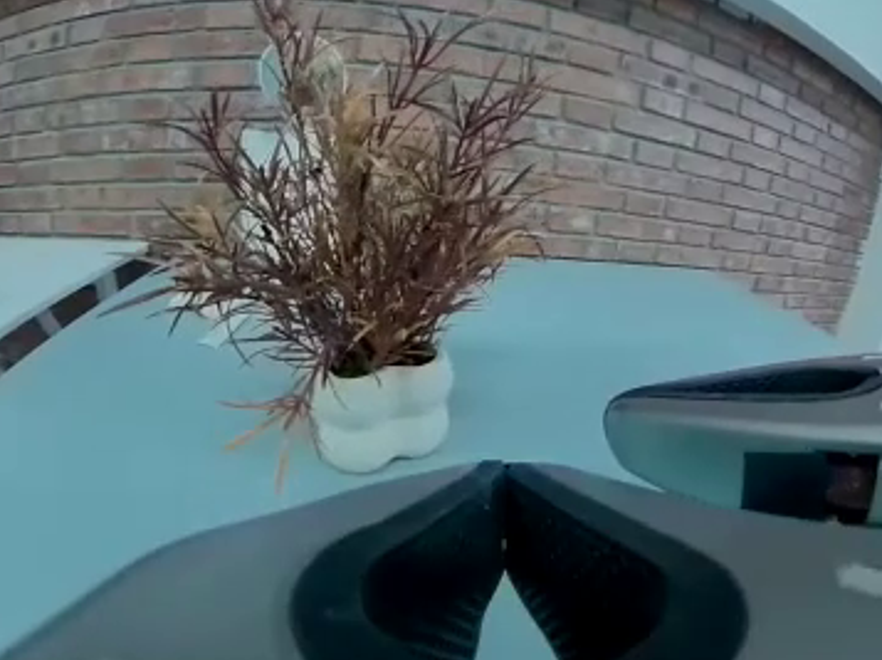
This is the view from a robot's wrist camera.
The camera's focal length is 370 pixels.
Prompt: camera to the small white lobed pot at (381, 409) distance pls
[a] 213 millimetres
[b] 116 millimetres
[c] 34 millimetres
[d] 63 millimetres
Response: a

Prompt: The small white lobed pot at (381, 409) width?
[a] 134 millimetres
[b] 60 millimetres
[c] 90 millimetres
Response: c

